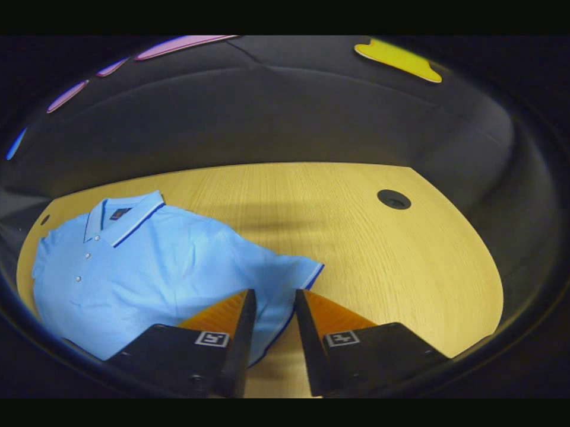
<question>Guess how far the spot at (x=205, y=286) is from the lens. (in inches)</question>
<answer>Looks like 5.6 inches.</answer>
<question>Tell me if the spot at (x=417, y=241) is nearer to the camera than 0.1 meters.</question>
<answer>No</answer>
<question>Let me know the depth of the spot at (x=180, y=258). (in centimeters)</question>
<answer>The camera is 16.1 centimeters from the spot at (x=180, y=258).</answer>
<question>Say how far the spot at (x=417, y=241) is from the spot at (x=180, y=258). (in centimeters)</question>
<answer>I'd say 29.2 centimeters.</answer>
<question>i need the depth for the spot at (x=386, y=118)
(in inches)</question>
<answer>I'd say 9.9 inches.</answer>
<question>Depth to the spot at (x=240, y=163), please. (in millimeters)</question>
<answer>Depth: 342 millimeters.</answer>
